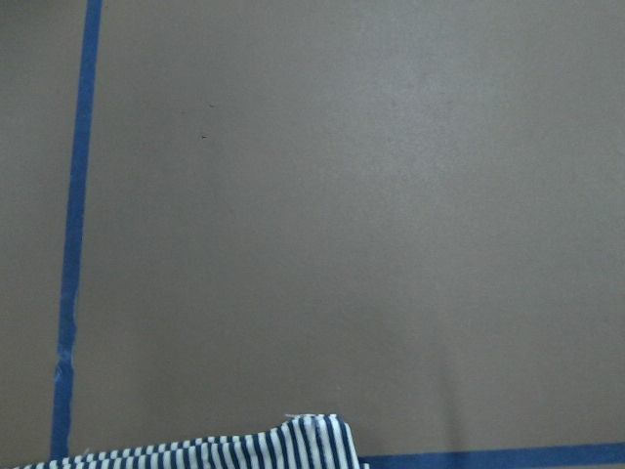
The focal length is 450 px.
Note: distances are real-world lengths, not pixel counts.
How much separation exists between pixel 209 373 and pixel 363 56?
216 millimetres

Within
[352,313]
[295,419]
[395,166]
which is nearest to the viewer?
[295,419]

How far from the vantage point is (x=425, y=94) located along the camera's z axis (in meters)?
0.285

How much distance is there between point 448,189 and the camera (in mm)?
269

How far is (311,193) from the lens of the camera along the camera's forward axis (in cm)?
26.9

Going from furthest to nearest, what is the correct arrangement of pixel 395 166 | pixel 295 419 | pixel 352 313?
pixel 395 166 → pixel 352 313 → pixel 295 419

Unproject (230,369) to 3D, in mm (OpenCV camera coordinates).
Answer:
(-45, 74, 243)

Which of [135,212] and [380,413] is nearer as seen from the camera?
[380,413]

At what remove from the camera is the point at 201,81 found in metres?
0.288

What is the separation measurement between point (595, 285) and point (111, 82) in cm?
31.6

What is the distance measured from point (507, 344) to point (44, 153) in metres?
0.293

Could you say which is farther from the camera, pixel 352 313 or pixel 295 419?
pixel 352 313

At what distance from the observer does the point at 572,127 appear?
0.279m

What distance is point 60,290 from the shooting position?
10.01 inches

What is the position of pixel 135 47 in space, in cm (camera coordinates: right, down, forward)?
(-11.7, -12.1, 29.5)

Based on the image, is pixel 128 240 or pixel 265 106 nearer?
pixel 128 240

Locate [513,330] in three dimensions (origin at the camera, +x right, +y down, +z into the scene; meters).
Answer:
(0.110, 0.054, 0.248)

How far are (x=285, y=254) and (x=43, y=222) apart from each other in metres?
0.144

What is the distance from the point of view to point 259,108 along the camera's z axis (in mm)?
283

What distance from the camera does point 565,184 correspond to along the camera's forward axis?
0.884ft

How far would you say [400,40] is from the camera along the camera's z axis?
29.6 cm

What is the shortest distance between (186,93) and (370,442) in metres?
0.232

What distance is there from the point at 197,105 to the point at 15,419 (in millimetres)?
203
